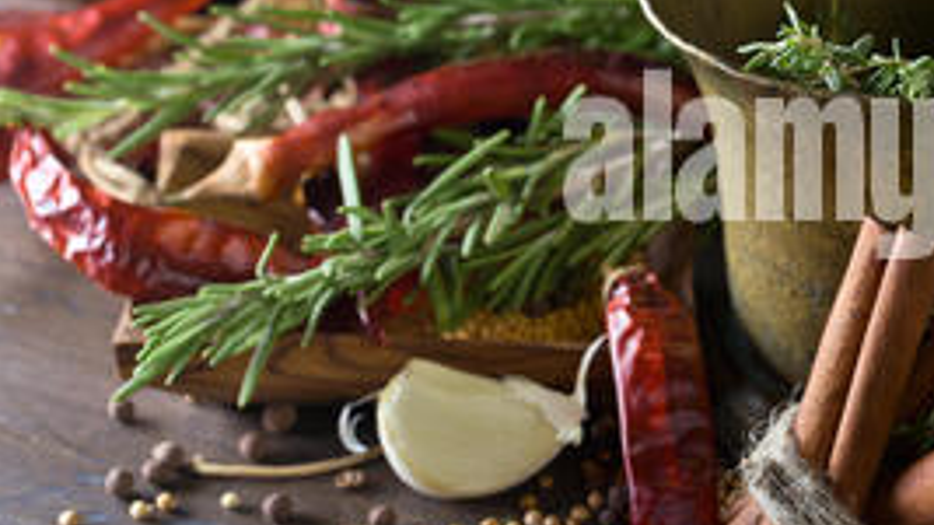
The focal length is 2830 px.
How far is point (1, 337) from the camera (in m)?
0.553
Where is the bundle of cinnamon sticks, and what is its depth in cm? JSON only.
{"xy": [862, 425], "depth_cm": 48.2}
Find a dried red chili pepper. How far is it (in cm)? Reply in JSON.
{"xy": [428, 113], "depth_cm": 56.2}
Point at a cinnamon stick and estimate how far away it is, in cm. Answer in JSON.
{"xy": [813, 435], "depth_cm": 48.8}
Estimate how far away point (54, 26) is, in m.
0.604
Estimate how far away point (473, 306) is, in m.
0.540
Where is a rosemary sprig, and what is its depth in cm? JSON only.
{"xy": [397, 243], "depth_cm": 52.7}
